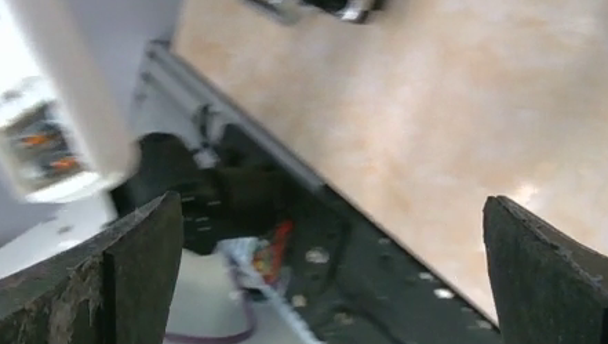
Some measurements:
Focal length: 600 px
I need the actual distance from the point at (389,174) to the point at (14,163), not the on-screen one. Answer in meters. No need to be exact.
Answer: 0.30
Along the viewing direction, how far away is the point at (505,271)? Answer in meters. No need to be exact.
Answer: 0.13
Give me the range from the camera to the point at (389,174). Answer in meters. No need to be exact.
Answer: 0.45
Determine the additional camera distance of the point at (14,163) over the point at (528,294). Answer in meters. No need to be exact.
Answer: 0.07
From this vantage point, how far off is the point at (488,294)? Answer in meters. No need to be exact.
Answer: 0.38
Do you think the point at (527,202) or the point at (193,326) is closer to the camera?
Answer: point at (527,202)
